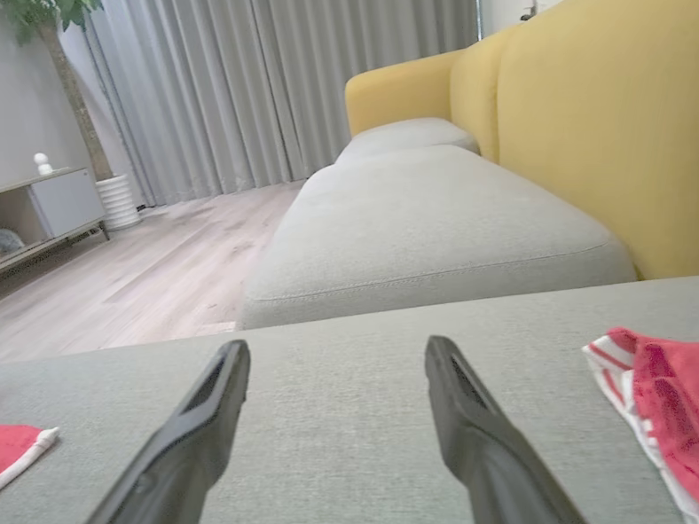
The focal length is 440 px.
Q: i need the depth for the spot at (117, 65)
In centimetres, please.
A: Seen from the camera, the spot at (117, 65) lies at a depth of 348.4 cm.
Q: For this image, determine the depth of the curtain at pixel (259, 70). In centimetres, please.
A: In camera coordinates, the curtain at pixel (259, 70) has a depth of 343.0 cm.
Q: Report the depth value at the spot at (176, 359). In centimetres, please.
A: The distance between the lens and the spot at (176, 359) is 39.0 cm.
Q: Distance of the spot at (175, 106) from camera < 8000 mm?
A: Yes
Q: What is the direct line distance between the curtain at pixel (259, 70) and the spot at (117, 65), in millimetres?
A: A straight line from the curtain at pixel (259, 70) to the spot at (117, 65) would be 1125 mm long.
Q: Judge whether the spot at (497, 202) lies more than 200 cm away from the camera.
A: No
